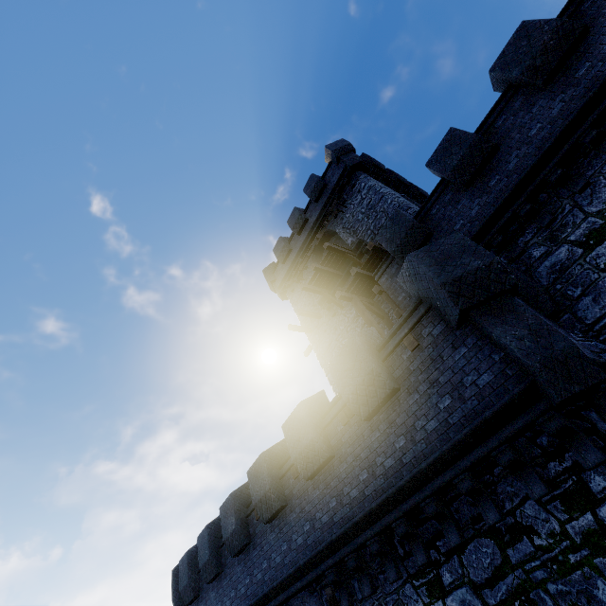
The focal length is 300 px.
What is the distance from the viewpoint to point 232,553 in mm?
11609

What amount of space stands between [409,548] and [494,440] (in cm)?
348

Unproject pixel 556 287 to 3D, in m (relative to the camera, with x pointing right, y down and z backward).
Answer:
(6.48, -0.40, -7.75)

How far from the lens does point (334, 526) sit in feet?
26.5

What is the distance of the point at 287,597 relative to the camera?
30.2 ft

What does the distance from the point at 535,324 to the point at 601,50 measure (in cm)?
758

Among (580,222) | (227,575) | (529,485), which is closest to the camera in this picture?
(529,485)

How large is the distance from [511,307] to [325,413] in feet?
19.0

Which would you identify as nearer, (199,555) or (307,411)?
(307,411)

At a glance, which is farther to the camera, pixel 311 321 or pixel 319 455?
pixel 311 321

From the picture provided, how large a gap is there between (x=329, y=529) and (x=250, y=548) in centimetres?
500

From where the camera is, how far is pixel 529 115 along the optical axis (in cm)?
855

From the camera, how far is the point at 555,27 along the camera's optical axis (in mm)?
7957

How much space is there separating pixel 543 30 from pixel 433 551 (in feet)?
43.3

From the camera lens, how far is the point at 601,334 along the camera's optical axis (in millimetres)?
6891

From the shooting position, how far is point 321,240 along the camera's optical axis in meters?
20.6

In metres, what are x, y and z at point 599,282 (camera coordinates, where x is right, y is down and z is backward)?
(6.93, -0.48, -7.08)

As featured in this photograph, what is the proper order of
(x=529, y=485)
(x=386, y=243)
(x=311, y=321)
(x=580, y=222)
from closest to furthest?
1. (x=529, y=485)
2. (x=580, y=222)
3. (x=386, y=243)
4. (x=311, y=321)

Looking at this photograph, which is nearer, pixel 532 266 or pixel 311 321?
pixel 532 266

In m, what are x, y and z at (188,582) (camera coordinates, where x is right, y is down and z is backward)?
(-5.30, 12.99, -14.06)

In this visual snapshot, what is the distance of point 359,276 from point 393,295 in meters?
2.42

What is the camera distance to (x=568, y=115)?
778 cm

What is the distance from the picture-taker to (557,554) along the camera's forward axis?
482 centimetres
